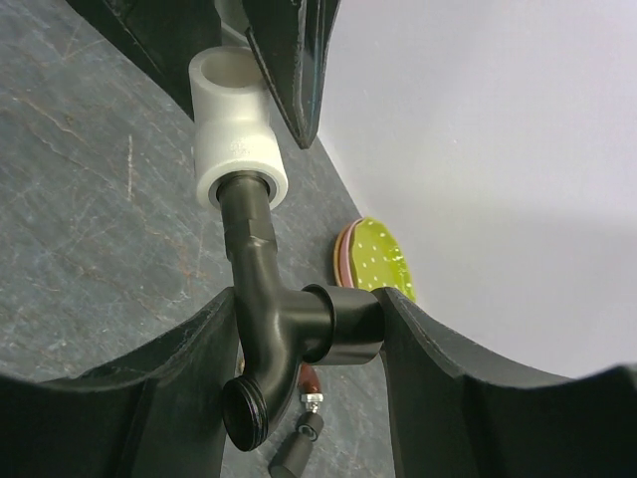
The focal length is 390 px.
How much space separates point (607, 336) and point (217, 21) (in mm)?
796

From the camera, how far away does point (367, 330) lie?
0.14 meters

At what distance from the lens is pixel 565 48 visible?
52.9 cm

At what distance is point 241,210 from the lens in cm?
14.3

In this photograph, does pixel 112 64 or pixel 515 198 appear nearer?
pixel 112 64

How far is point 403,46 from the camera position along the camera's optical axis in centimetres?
59.7

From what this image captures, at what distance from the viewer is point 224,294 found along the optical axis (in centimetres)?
13.2

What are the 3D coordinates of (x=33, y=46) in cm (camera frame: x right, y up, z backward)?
(-22.3, 15.2, -30.3)

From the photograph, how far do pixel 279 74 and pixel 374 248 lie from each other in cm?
50.1

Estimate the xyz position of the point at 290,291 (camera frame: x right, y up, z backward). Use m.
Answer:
(-0.009, -0.017, -0.133)

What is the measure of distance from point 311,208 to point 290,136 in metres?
0.12

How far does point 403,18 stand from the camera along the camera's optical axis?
581 mm

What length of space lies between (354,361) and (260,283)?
0.04 metres

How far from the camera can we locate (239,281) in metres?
0.13

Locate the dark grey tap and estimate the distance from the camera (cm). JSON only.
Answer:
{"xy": [269, 289], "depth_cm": 12.8}

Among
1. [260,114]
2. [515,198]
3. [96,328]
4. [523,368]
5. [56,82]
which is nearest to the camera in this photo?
[523,368]

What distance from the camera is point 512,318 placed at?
72.5 cm

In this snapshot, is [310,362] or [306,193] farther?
[306,193]
